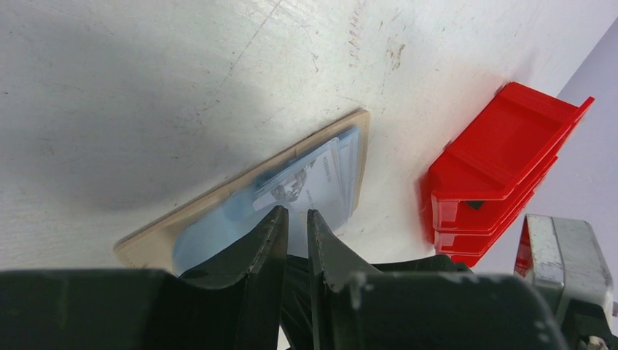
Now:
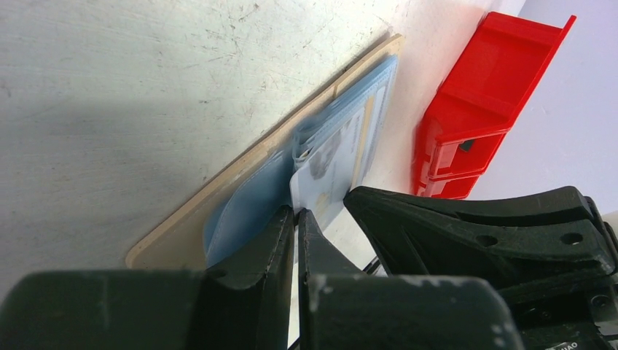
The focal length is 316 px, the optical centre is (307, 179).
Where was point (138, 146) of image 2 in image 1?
[125, 181]
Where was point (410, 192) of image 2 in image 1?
[424, 238]
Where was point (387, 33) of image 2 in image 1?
[359, 107]
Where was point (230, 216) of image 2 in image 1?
[195, 233]
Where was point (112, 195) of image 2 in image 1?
[105, 208]
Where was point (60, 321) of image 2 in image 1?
on the gripper
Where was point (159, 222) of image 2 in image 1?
[138, 229]
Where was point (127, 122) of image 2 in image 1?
[118, 168]
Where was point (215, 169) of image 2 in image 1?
[184, 200]
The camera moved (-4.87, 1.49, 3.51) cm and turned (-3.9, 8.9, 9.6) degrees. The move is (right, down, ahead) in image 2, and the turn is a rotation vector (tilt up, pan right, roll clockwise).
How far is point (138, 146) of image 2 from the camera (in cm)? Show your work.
In image 1: (125, 181)
Lens distortion: small
Corrected for the turn = (125, 181) rotated by (3.9, -8.9, -9.6) degrees = (55, 197)
Shift in x = 55 - 138 = -83 px
Pixels from centre = 55 - 307 = -252 px
Depth = (focal length · move right - pixels from centre · move ahead) / shift = (316 · (-4.87) - (-252) · 3.51) / (-83) = (-1538.92 - (-884.52)) / (-83) = -654.4 / (-83) = 7.9 cm
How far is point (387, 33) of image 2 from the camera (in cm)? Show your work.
In image 1: (359, 107)
Lens distortion: small
Corrected for the turn = (359, 107) rotated by (3.9, -8.9, -9.6) degrees = (296, 81)
Shift in x = 296 - 387 = -91 px
Pixels from centre = 296 - 307 = -11 px
Depth = (focal length · move right - pixels from centre · move ahead) / shift = (316 · (-4.87) - (-11) · 3.51) / (-91) = (-1538.92 - (-38.61)) / (-91) = -1500.31 / (-91) = 16.5 cm
